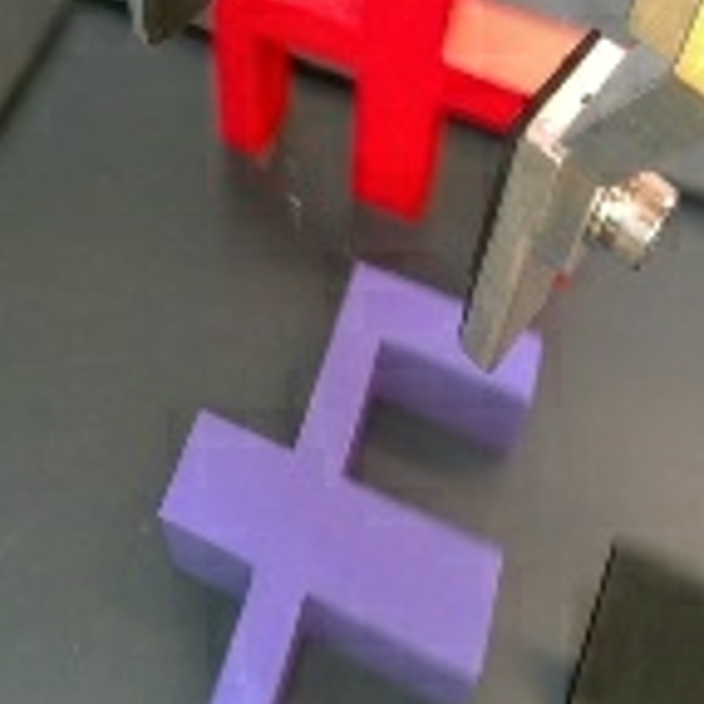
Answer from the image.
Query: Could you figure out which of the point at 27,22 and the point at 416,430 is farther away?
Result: The point at 27,22 is deeper.
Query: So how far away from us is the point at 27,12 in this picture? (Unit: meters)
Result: Somewhere near 0.350 m.
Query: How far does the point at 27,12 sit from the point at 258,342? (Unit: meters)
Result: Best guess: 0.176 m.
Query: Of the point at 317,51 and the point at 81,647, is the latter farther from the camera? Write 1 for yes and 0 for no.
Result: 0
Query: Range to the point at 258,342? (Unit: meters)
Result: Roughly 0.300 m from the viewpoint.
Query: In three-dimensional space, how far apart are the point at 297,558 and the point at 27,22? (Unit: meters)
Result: It's about 0.244 m.
